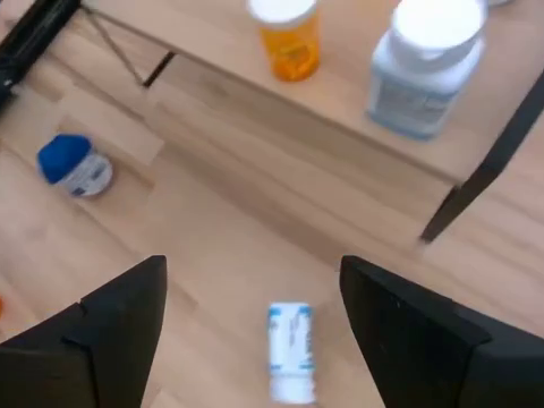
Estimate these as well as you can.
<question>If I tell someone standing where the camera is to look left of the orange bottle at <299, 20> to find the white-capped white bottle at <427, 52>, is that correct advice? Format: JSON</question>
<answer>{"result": "no"}</answer>
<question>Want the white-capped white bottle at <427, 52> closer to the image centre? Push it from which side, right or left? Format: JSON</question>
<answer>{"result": "right"}</answer>
